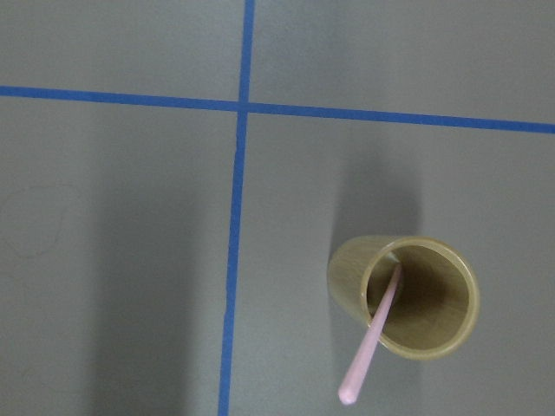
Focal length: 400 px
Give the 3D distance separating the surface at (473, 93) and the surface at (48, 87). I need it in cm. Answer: Roughly 42.7 centimetres in a straight line.
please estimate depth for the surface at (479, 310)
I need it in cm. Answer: It's about 39.8 centimetres away.
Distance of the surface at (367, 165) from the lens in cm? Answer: Estimated at 40.3 centimetres.
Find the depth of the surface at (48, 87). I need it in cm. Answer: It's 39.6 centimetres away.
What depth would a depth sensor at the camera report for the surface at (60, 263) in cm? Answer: Around 38.6 centimetres.
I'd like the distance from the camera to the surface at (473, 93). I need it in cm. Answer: Roughly 41.1 centimetres.
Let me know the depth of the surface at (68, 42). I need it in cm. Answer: That's 39.8 centimetres.
